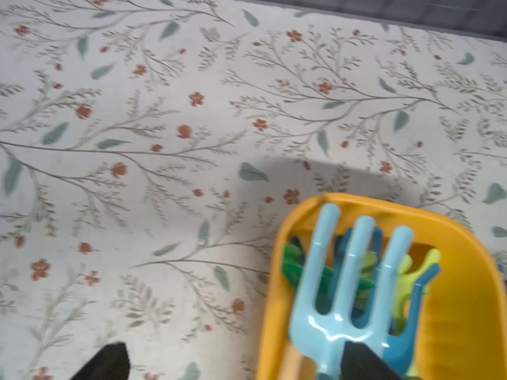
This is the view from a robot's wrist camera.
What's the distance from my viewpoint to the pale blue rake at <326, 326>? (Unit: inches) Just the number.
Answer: 7.5
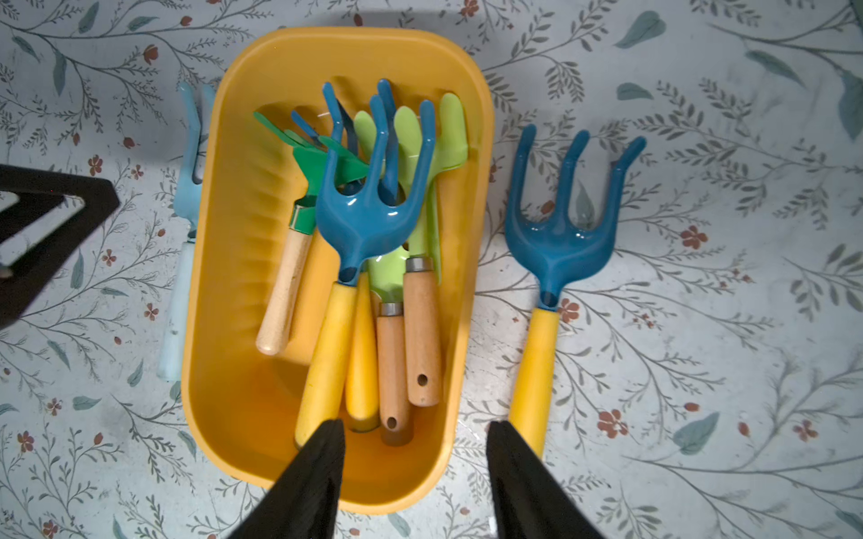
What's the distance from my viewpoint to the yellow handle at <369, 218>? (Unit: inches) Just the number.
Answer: 8.0
